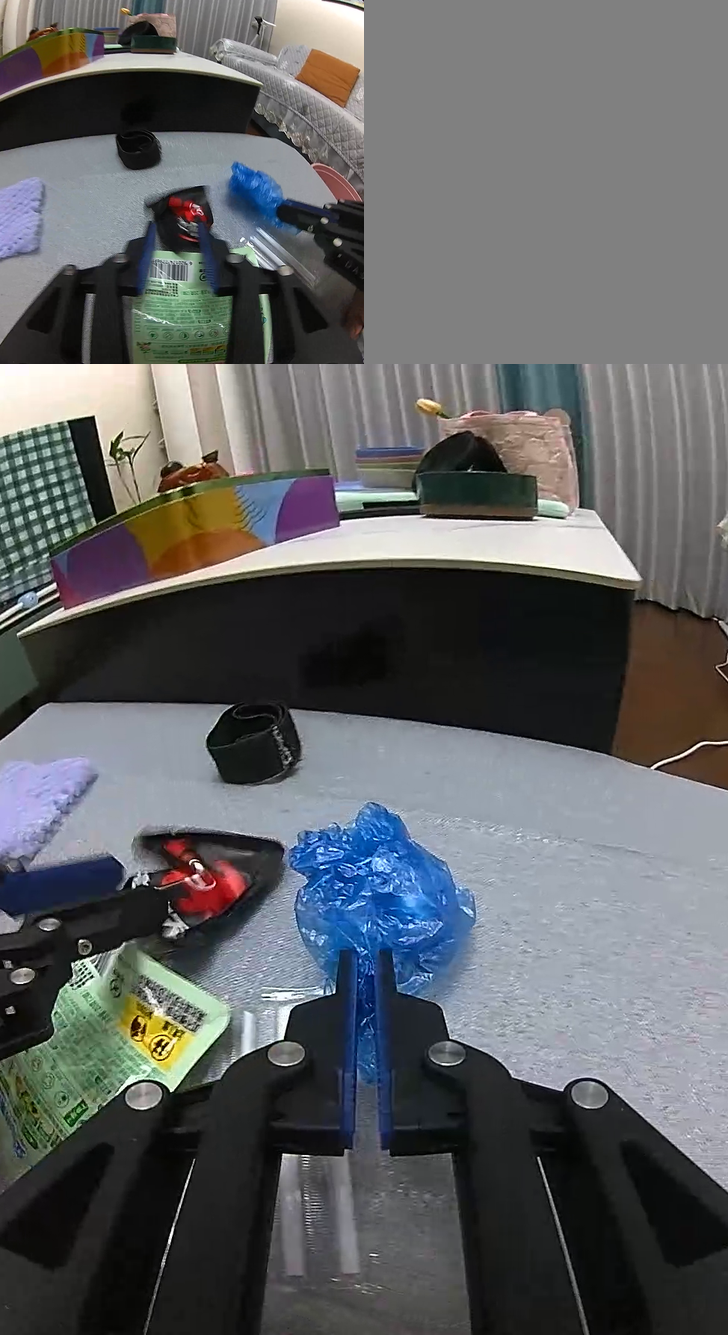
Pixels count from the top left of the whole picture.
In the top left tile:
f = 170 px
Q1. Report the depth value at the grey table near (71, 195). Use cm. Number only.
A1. 15.3

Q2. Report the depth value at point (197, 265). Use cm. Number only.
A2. 11.2

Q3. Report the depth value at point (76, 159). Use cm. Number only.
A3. 19.0

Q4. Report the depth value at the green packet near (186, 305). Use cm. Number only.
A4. 9.2

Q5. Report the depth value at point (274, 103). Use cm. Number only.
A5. 77.9

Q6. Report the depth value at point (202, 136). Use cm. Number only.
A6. 25.8

